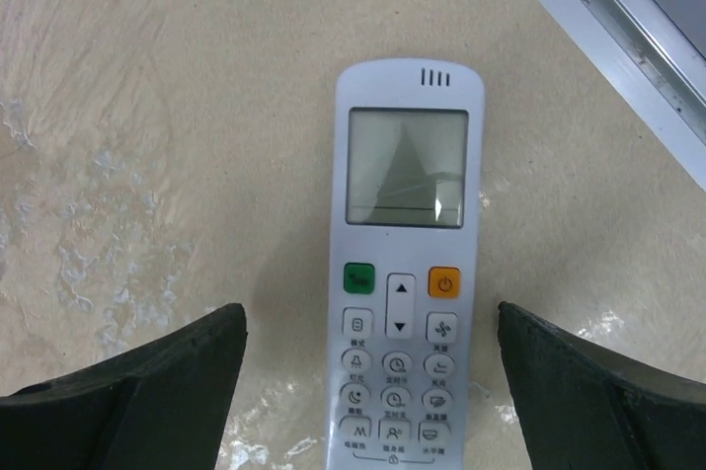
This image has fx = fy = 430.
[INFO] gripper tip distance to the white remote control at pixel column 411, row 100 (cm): 7
